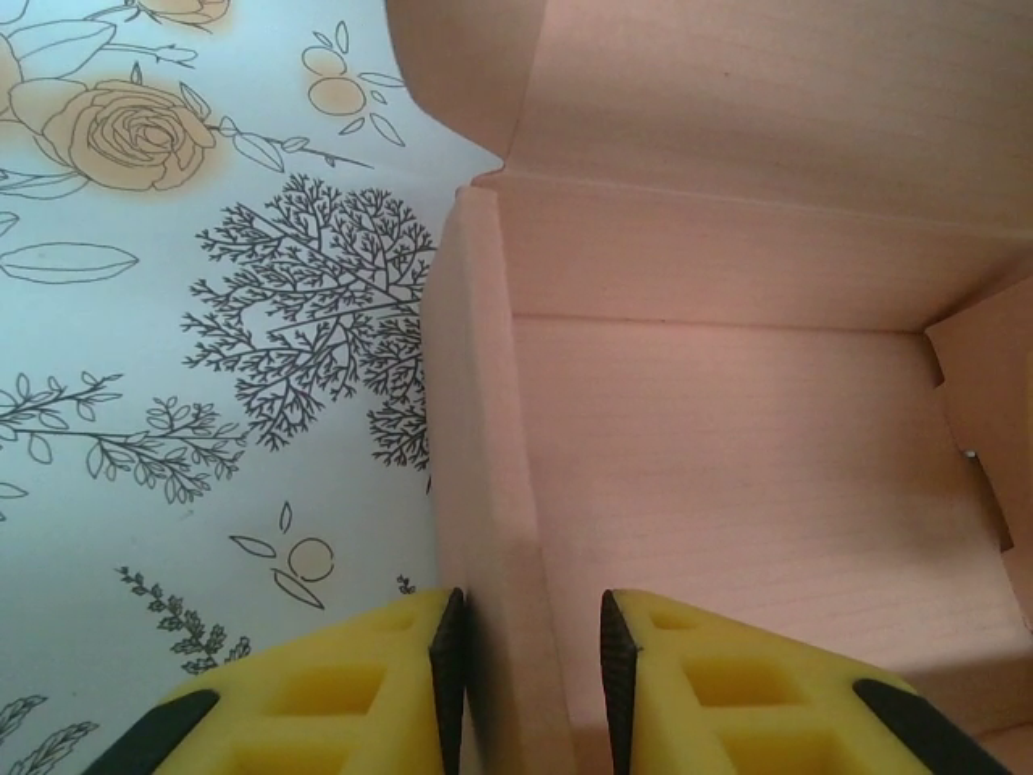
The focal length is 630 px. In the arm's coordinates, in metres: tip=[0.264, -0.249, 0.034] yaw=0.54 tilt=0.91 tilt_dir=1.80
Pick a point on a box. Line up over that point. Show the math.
Box: at (690, 404)
Going straight down, the gripper lands at: (490, 624)
Error right in the image: about 0.045 m
Error up in the image: about 0.046 m
Image right, in the arm's axes = (cos(yaw), sin(yaw)) = (cos(0.54), sin(0.54)) = (0.858, 0.514)
Image up, in the arm's axes = (-sin(yaw), cos(yaw)) = (-0.514, 0.858)
Move = error right * image right + error up * image up = 0.045 * (0.858, 0.514) + 0.046 * (-0.514, 0.858) = (0.015, 0.063) m
New position = tip + move = (0.264, -0.249) + (0.015, 0.063) = (0.279, -0.186) m
Length of the move = sqrt(0.015^2 + 0.063^2) = 0.065 m
Already lined up (within 0.02 m)? 0.065 >= 0.02, so no
